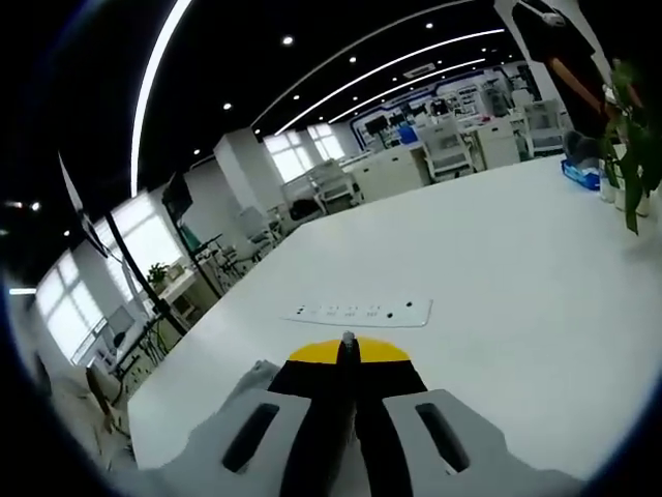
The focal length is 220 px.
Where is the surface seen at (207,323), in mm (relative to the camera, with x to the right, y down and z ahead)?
(-442, 269, 589)

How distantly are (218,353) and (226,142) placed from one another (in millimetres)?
4524

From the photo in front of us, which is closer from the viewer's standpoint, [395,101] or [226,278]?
[226,278]

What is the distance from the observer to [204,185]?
4.241 metres

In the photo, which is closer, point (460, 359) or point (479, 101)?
point (460, 359)

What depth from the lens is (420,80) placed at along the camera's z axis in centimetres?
486.3

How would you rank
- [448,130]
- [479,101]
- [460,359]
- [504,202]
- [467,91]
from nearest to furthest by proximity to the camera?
[460,359] → [504,202] → [448,130] → [479,101] → [467,91]

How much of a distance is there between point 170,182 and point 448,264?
6.962 feet

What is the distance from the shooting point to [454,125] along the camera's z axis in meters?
1.904

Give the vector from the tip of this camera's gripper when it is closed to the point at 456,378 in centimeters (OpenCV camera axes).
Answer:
(11.0, 8.9, 4.8)

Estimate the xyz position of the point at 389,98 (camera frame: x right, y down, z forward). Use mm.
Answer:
(1413, -4241, 5407)

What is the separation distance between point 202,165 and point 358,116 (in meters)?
4.546

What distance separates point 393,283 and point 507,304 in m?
0.204

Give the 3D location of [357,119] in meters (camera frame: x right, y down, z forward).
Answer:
(0.462, -3.620, 5.778)

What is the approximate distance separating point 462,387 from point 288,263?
0.648 metres

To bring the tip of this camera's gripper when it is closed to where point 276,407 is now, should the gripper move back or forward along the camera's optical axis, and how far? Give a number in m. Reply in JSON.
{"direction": "back", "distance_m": 0.077}

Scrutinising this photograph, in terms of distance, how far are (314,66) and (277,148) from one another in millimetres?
2910

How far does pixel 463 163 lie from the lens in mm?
1927

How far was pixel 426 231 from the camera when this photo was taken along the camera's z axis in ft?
1.579

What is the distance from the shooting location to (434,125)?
2.042m

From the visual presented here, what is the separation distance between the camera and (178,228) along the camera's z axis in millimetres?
1513

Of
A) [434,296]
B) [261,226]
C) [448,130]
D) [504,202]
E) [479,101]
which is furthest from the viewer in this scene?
[261,226]

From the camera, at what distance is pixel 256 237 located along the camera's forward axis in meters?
3.214

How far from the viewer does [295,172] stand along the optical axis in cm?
565.8

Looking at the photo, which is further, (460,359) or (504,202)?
(504,202)

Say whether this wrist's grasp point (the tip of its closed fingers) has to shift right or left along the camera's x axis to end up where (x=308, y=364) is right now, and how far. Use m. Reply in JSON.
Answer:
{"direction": "left", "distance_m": 0.025}

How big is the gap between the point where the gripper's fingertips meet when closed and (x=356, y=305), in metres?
0.252
